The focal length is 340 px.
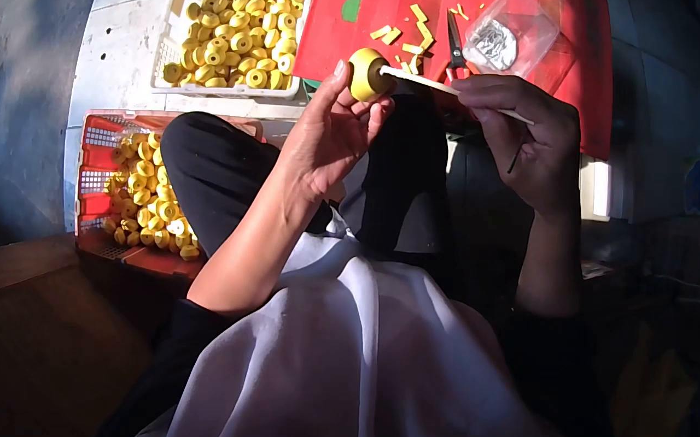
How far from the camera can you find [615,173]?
2.394 ft

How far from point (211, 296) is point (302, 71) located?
1.113ft

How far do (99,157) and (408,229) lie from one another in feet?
2.461

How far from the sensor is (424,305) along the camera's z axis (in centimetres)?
30.8

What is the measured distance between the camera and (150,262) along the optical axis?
663 millimetres

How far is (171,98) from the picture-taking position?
76.3 cm

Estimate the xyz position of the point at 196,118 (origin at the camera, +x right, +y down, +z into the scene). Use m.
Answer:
(-0.251, -0.157, 0.489)

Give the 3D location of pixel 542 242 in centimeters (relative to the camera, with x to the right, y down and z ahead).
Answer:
(17.8, 2.6, 27.7)

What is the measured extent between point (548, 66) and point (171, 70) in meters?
0.783

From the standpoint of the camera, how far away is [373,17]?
46.6 cm

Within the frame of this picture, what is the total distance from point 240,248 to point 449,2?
0.498 metres

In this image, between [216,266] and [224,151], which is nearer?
[216,266]

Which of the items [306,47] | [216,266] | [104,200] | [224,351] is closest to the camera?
[224,351]

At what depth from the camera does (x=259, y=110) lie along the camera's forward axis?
770 millimetres

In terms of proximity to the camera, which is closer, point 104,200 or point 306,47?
point 306,47

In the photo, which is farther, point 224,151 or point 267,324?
point 224,151

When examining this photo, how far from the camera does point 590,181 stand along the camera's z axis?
33.24 inches

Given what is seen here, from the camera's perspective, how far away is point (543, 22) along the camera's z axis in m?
0.474

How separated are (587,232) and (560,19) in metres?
0.658

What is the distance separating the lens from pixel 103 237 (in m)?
0.713

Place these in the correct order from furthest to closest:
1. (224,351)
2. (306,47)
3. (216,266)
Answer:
(306,47), (216,266), (224,351)

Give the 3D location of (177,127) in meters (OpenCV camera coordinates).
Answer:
(-0.282, -0.143, 0.481)

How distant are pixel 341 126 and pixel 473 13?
1.207ft
